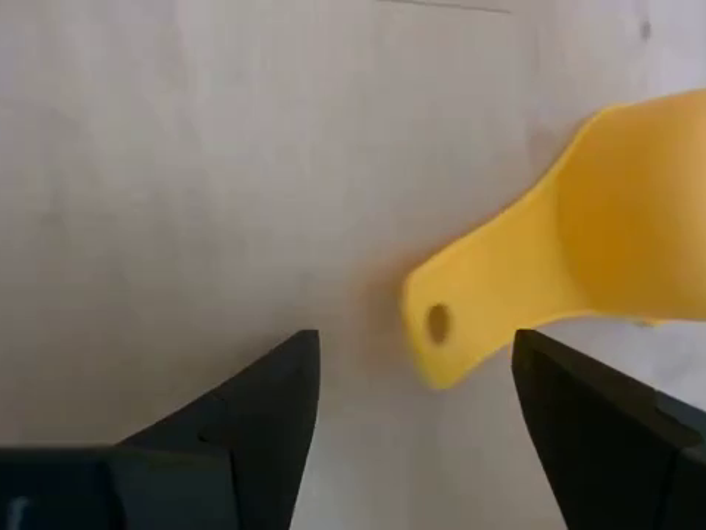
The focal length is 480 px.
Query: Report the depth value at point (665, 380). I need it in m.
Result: Roughly 0.178 metres from the viewpoint.
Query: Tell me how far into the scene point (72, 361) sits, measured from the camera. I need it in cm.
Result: It's about 9.1 centimetres away.
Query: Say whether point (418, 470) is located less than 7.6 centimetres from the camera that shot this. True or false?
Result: false
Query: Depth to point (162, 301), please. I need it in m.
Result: Point (162, 301) sits about 0.097 metres away.
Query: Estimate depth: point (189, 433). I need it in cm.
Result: Looks like 6.2 centimetres.
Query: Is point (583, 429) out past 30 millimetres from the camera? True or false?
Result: true
